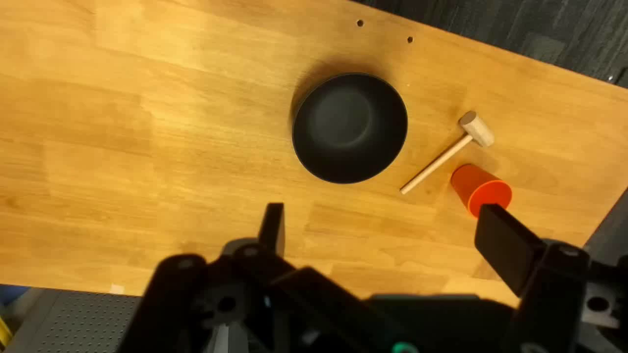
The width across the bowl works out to 17 centimeters.
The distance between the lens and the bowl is 60 centimeters.
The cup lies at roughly 62 centimeters from the camera.
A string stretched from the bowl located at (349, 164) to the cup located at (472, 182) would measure 22 centimeters.
